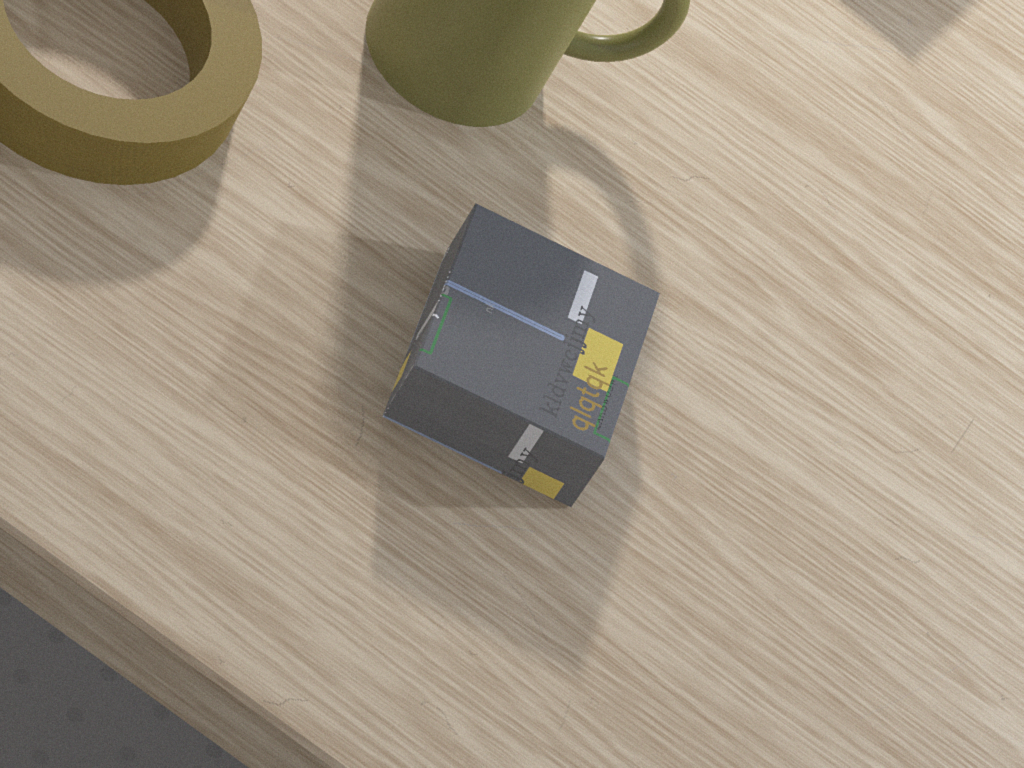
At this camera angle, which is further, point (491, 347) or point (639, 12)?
point (639, 12)

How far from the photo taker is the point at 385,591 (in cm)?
152.9

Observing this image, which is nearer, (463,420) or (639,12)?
(463,420)

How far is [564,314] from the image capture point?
1.588 metres

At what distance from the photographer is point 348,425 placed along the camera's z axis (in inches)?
61.58

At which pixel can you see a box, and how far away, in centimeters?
(522, 356), 157.0 centimeters

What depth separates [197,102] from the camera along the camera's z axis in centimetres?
159.1

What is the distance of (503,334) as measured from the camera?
1.572 m

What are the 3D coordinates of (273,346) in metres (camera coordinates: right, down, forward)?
(-0.081, -0.013, 1.572)

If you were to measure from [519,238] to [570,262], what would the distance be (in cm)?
2.0

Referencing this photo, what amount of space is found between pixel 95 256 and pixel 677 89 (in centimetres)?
26.3

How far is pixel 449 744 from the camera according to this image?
1.502m

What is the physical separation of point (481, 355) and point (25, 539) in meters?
0.176

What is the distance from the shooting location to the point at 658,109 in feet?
5.606

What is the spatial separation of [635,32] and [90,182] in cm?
22.0

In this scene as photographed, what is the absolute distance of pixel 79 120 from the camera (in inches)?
61.63

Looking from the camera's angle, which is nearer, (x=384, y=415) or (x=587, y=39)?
(x=384, y=415)

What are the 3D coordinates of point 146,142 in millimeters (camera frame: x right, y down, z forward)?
(-124, -82, 1571)
